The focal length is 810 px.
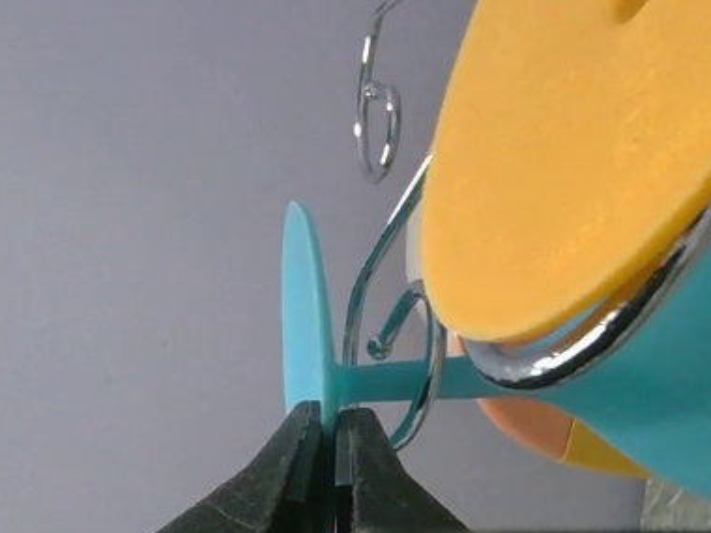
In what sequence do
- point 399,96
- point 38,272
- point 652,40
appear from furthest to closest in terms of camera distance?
1. point 399,96
2. point 38,272
3. point 652,40

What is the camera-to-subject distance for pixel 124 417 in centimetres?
63.8

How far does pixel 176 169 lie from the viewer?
64.8 cm

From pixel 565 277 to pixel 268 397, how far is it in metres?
0.603

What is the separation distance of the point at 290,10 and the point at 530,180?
61.9cm

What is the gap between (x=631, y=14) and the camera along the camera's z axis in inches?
2.92

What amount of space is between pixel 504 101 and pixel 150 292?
1.904 ft

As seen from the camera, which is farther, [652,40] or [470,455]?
[470,455]

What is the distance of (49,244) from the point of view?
63.2 centimetres

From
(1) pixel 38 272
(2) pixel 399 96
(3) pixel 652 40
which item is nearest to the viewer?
(3) pixel 652 40

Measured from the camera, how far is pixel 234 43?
0.657m

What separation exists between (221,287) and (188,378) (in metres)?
0.078

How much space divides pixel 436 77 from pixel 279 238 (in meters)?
0.186

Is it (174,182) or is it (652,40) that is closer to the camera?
(652,40)

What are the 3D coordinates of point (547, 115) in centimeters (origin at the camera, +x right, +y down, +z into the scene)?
(1.9, -1.5, 8.2)

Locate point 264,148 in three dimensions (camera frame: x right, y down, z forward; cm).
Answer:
(-7.2, -9.3, 65.9)

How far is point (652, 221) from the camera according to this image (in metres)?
0.060

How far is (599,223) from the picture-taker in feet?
0.221

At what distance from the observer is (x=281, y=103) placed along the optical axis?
0.662m

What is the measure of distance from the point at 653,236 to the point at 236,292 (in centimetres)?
60.5

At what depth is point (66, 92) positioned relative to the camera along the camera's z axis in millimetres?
636

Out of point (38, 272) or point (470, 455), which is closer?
point (38, 272)

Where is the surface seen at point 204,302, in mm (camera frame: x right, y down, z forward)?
(-120, 29, 649)
